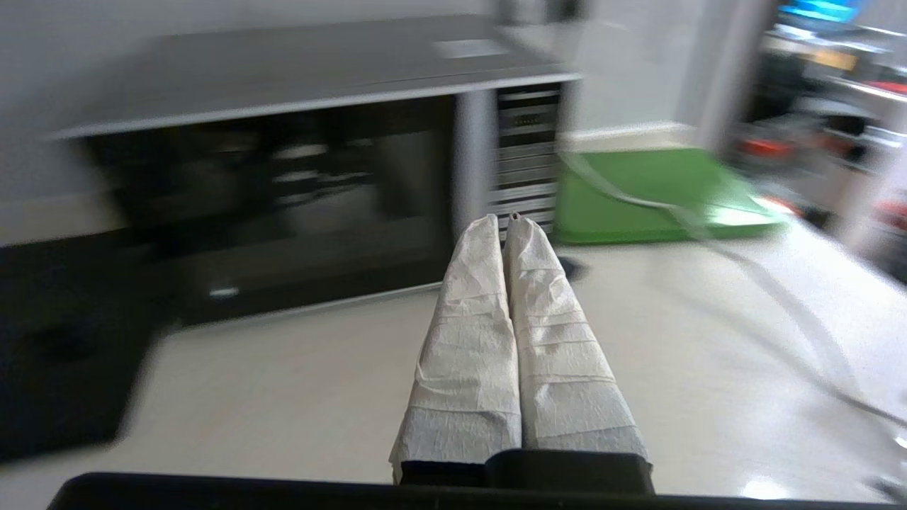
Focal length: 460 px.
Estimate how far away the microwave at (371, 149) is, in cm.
46.1
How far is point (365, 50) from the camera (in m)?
0.571
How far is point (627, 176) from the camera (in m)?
0.835
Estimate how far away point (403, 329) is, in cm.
58.1
